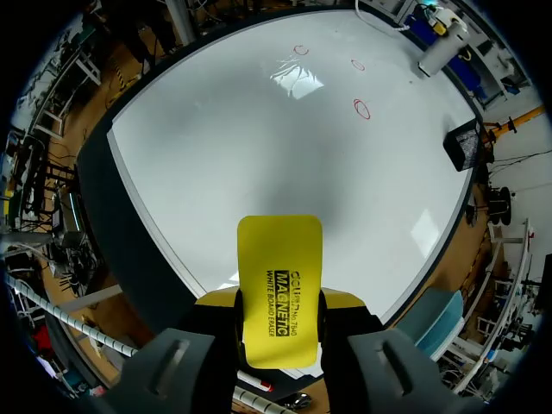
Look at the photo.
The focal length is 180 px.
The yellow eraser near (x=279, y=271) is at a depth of nine centimetres.
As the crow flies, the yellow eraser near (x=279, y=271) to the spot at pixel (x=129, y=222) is twenty-four centimetres.
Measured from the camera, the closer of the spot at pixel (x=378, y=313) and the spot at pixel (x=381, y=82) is the spot at pixel (x=378, y=313).
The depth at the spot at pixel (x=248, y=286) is nine centimetres.
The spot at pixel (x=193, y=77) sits twenty-two centimetres from the camera.
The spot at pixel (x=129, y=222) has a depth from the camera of twenty centimetres.
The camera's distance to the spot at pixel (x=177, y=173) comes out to twenty-one centimetres.
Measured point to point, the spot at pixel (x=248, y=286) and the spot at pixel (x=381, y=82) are thirty-eight centimetres apart.
